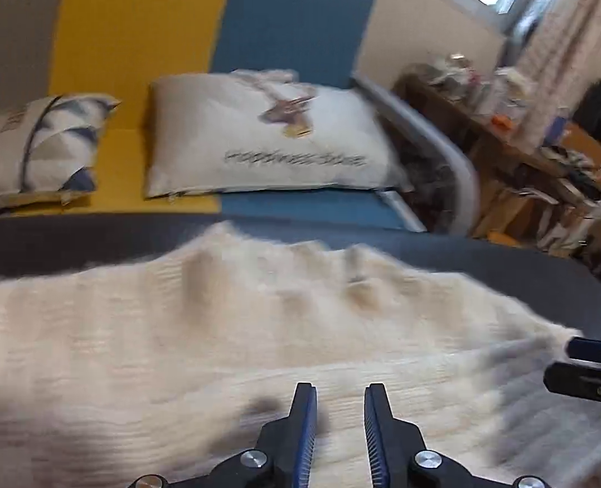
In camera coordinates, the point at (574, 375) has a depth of 0.125m.
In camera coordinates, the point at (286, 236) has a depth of 0.269m.
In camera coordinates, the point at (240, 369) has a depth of 0.155m.
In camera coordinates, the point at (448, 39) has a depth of 1.180m.
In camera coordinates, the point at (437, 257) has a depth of 0.308m.
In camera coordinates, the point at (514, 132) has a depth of 1.228m.
